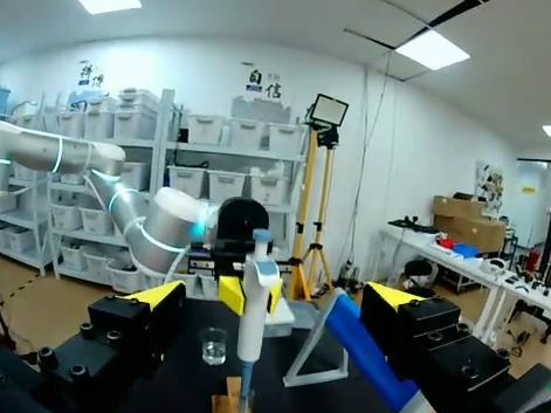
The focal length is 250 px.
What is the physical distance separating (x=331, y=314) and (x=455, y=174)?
3761 mm

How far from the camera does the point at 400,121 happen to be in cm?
269.4

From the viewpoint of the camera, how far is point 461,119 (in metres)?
2.925

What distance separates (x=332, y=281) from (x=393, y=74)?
2.675 m

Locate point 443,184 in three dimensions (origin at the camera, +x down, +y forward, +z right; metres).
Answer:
(-0.306, 2.994, 2.461)

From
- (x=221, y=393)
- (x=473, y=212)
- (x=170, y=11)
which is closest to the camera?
(x=221, y=393)

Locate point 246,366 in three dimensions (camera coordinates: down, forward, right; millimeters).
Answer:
(181, 235, -33)

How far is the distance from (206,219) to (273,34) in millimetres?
2393

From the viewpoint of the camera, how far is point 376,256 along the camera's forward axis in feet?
8.727

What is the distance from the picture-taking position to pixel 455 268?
4.923 ft

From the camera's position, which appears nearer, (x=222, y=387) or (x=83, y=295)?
(x=222, y=387)

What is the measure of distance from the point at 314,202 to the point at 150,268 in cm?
225.6

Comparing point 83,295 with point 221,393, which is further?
point 83,295

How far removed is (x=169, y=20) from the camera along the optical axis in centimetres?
175.1

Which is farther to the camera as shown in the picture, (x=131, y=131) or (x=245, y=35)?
(x=245, y=35)

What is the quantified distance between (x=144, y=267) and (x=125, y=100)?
6.028 ft

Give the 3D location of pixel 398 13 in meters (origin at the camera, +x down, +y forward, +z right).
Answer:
(-1.531, 1.332, 0.983)

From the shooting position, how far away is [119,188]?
0.550 meters

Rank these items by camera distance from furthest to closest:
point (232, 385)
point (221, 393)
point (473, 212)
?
point (473, 212), point (221, 393), point (232, 385)

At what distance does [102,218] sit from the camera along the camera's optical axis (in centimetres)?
173.0

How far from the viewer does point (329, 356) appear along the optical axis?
59.3cm

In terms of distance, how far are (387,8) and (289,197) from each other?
1.961m

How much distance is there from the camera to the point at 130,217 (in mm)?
471
